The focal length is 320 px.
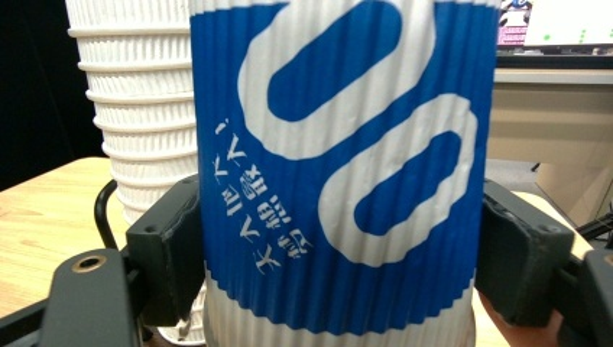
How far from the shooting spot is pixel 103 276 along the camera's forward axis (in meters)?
0.057

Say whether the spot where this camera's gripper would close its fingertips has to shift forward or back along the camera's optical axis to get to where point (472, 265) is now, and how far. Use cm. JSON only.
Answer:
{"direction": "back", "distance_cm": 4.9}

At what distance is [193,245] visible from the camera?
75 mm

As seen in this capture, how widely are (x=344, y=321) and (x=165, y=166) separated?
0.145 metres

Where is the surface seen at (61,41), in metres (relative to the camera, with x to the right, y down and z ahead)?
(-0.901, -0.487, 1.152)

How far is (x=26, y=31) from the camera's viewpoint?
104.7cm

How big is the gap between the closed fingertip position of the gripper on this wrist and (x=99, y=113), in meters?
0.139

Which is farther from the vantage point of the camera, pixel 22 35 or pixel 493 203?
pixel 22 35

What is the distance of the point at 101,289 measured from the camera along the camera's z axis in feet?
0.176

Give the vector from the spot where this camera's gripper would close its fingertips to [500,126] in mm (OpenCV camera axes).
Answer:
(875, -218, 1301)

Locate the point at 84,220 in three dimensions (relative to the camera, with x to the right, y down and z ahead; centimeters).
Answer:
(-28.7, 6.2, 40.5)

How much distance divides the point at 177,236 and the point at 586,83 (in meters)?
1.687

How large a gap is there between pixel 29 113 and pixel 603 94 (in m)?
2.187

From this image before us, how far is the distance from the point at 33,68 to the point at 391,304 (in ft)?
4.789

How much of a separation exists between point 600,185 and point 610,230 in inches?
16.47

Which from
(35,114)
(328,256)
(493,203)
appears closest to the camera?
(328,256)

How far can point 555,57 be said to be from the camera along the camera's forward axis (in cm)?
96.8

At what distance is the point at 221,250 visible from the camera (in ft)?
0.203

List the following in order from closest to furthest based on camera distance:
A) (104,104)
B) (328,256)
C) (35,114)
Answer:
(328,256) < (104,104) < (35,114)

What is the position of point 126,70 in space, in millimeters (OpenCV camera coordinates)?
(-86, -49, 149)

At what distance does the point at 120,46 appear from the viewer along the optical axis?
5.79 inches

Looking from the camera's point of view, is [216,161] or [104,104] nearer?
[216,161]

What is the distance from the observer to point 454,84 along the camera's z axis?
0.162 feet

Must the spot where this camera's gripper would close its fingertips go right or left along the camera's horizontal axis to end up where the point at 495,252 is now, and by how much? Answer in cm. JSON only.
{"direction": "right", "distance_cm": 3.5}

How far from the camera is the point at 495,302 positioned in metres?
0.074
